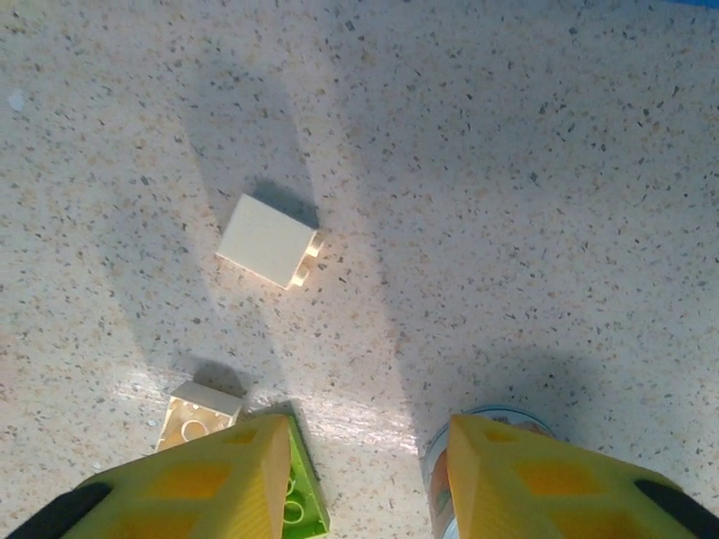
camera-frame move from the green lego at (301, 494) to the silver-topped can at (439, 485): 6.6cm to the right, 1.9cm up and 2.9cm back
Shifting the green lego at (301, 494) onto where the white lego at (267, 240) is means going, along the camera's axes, 1.2cm to the left, 12.9cm up and 2.3cm back.
